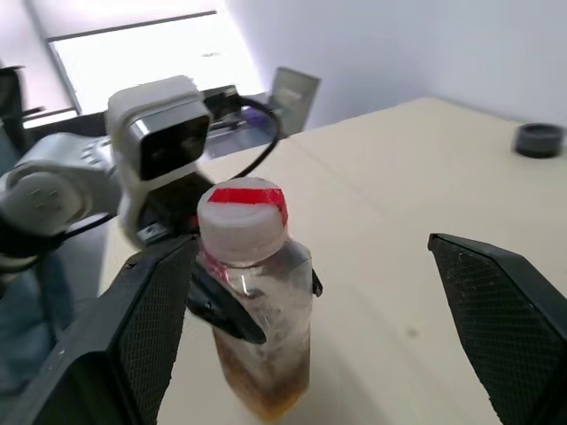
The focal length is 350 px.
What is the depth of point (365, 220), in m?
0.444
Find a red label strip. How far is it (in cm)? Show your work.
Location: (231, 195)
Edge pixels: (220, 187), (286, 208)
Size in pixels = √((286 − 220)² + (208 − 187)²) = 69 px
True size ≈ 3.2 cm
Depth = focal length × true size / size in pixels = 350 × 3.2 / 69 = 16.2 cm
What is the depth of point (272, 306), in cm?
16.0
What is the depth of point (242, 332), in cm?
15.5
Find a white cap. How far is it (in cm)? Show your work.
Location: (239, 232)
Edge pixels: (200, 227), (285, 214)
Size in pixels = √((285 − 200)² + (227 − 214)²) = 86 px
True size ≈ 3.6 cm
Depth = focal length × true size / size in pixels = 350 × 3.6 / 86 = 14.7 cm
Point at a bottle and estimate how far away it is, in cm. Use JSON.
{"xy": [249, 252], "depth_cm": 14.3}
